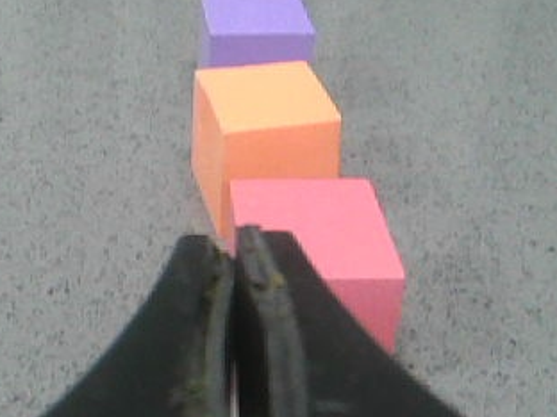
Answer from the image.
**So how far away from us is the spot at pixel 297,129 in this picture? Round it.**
40cm

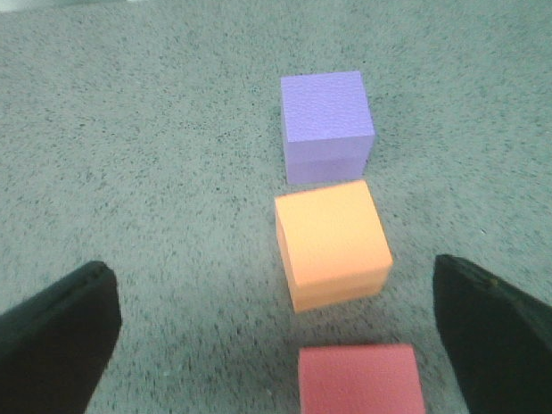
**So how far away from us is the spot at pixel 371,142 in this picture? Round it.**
31cm

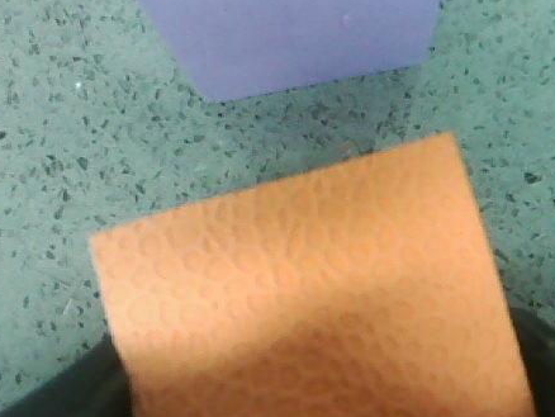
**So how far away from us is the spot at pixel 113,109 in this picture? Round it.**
17cm

